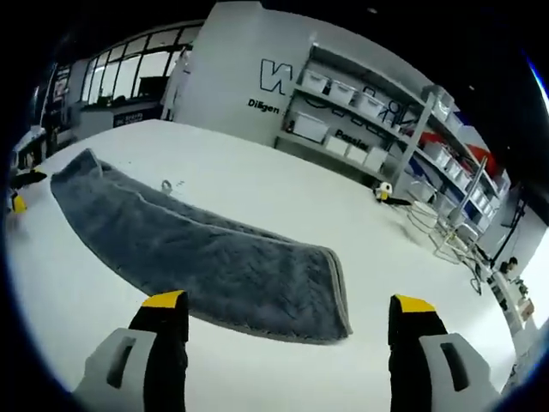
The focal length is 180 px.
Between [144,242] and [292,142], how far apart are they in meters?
2.359

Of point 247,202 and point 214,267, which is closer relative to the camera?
point 214,267

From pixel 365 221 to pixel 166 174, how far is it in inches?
22.69

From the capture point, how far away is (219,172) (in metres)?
0.463

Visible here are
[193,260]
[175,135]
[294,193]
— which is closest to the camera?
[193,260]

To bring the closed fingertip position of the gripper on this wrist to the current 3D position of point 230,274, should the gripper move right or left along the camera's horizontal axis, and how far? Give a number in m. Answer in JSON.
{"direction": "left", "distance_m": 0.081}

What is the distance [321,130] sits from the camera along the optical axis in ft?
6.465

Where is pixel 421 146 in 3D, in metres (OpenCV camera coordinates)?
(2.080, -1.037, 2.033)

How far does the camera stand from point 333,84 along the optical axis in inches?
61.75

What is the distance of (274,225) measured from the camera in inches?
14.12

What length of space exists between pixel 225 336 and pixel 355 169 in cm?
264.9

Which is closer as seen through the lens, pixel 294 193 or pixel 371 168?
pixel 294 193

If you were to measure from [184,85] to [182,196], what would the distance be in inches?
102.77

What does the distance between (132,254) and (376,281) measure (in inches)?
16.28

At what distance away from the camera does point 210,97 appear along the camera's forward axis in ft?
6.705

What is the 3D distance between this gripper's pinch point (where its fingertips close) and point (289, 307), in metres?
0.099

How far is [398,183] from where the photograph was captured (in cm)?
173.0

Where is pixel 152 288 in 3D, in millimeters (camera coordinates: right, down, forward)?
(-154, 86, 156)

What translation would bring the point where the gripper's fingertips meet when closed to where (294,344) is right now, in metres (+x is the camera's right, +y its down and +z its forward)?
(0.000, 0.098, 0.047)

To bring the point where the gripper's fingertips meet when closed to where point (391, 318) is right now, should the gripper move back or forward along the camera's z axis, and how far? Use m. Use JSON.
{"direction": "back", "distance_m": 0.047}

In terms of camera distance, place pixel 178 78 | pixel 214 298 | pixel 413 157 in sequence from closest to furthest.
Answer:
pixel 214 298
pixel 178 78
pixel 413 157

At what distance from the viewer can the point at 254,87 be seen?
204.0 cm

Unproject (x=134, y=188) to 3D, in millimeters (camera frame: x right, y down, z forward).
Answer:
(-310, -54, 276)

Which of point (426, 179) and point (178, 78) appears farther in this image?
point (426, 179)

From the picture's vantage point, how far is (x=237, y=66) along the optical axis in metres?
1.837

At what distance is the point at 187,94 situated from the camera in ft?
6.402

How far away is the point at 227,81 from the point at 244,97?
0.368 metres
